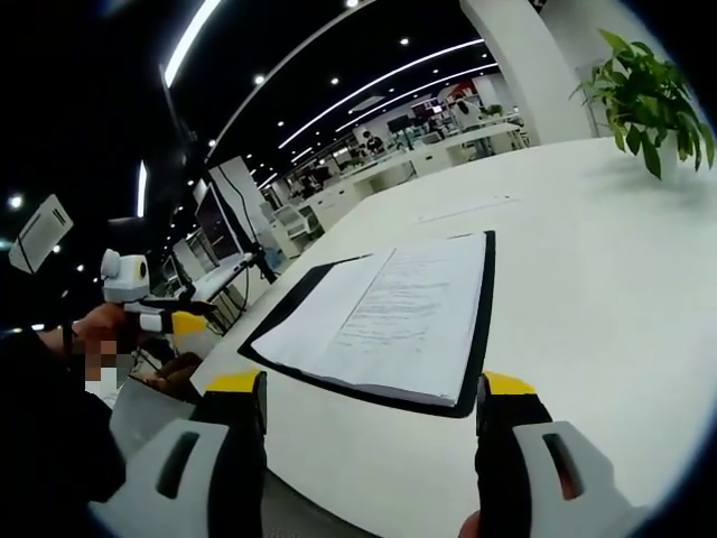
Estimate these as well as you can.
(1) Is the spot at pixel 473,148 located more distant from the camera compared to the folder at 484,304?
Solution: Yes.
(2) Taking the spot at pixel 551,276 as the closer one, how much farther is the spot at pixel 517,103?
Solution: ~161.9 cm.
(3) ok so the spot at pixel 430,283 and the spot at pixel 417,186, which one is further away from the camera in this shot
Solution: The spot at pixel 417,186.
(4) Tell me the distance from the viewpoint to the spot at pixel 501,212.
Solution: ~41.6 cm.
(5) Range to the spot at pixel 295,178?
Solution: ~533.6 cm.
